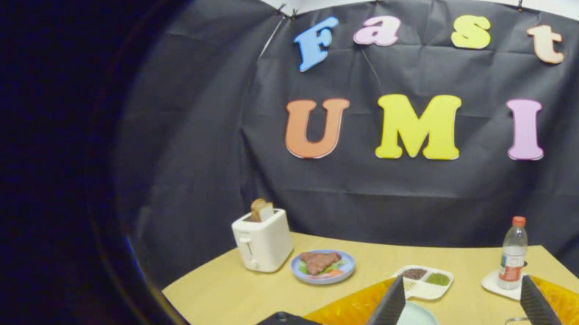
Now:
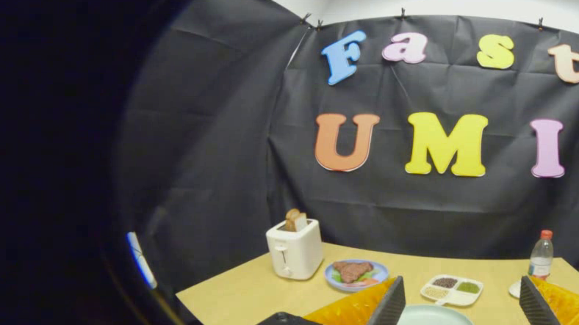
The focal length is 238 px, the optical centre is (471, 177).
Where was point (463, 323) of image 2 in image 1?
[427, 317]
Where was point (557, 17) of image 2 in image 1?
[538, 0]
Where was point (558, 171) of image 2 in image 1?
[537, 153]
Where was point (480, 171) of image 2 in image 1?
[454, 154]
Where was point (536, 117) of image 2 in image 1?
[512, 97]
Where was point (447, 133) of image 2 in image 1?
[418, 115]
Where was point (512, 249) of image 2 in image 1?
[486, 237]
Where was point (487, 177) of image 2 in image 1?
[461, 161]
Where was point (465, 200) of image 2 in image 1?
[438, 185]
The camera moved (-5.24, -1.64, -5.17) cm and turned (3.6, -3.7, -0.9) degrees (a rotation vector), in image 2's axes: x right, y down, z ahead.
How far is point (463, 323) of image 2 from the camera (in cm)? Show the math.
In image 1: (427, 317)
Lens distortion: too large to triangulate
Depth by eye ≈ 42.7 cm
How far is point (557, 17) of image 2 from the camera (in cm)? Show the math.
In image 1: (538, 0)
Lens distortion: too large to triangulate
Depth by eye ≈ 114.2 cm
